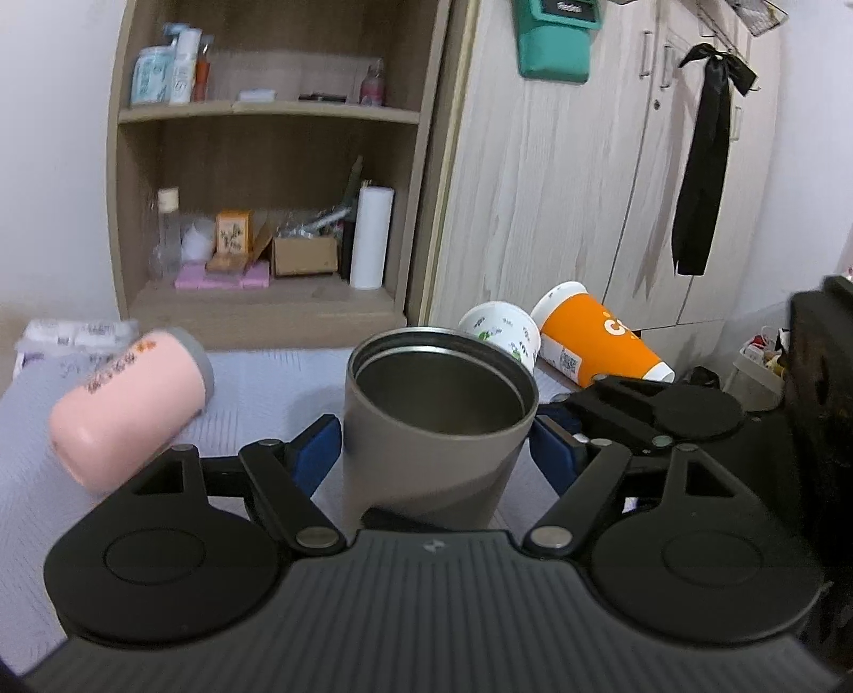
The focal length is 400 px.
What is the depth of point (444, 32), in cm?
47.8
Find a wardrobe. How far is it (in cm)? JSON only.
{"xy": [587, 187], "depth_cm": 61.9}
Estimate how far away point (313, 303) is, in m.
0.62
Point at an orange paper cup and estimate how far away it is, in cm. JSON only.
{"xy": [597, 341], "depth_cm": 32.3}
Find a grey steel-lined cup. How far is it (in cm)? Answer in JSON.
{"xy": [432, 443], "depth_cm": 11.5}
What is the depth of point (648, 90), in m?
0.56
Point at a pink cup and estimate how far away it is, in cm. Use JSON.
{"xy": [128, 405], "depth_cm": 16.5}
